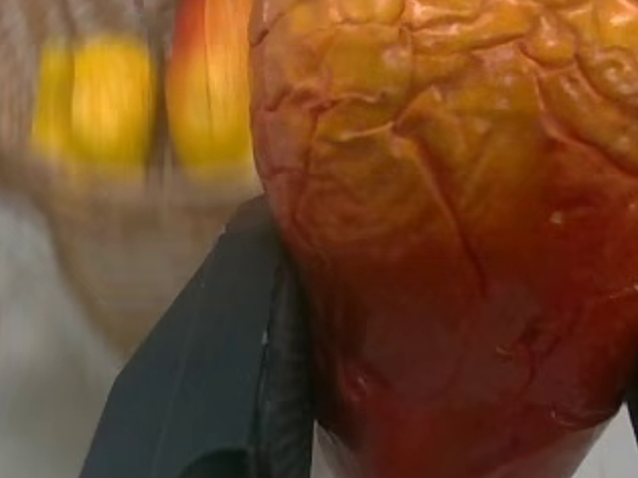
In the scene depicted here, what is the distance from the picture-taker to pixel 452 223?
6.6 centimetres

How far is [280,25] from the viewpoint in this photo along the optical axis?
72 mm

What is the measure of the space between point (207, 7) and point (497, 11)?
255 mm

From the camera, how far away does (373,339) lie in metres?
0.074

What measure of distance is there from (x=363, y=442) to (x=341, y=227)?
0.083 ft

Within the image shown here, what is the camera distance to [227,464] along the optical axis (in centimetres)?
6.1

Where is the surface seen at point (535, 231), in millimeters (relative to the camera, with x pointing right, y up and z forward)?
(18, 1, 66)

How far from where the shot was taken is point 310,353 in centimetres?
8.0

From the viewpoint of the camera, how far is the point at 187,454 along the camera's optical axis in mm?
61

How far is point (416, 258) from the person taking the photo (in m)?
0.068

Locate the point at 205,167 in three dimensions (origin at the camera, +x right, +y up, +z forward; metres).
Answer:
(-0.038, 0.024, 0.270)

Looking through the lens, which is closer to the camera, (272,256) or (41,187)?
(272,256)

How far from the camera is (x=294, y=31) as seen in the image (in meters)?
0.070

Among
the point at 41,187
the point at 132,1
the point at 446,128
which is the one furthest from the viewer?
the point at 132,1

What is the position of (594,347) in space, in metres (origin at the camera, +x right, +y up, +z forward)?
(0.025, -0.010, 0.072)

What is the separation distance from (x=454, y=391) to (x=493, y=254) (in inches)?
0.60

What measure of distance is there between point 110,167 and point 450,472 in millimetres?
220

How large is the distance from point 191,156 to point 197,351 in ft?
0.697

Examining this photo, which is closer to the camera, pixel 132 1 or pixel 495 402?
pixel 495 402

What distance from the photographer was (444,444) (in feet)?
0.260

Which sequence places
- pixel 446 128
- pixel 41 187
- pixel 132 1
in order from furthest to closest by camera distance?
pixel 132 1 > pixel 41 187 > pixel 446 128

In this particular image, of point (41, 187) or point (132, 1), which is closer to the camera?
point (41, 187)

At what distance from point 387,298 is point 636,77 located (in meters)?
0.028
